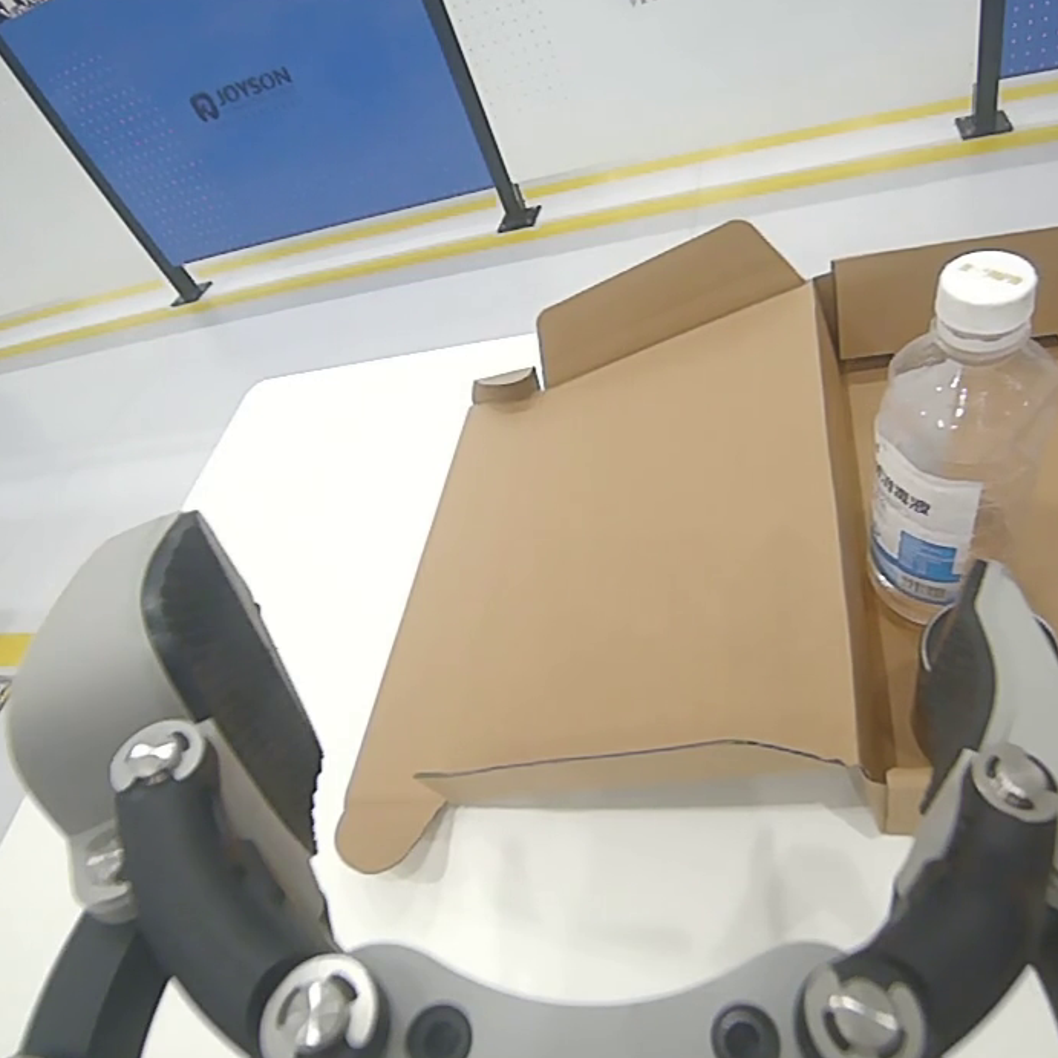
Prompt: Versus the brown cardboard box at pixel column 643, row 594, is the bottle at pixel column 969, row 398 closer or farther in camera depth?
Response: closer

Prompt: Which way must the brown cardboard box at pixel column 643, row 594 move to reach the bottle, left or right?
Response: right

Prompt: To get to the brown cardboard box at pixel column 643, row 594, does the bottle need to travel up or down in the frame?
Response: down

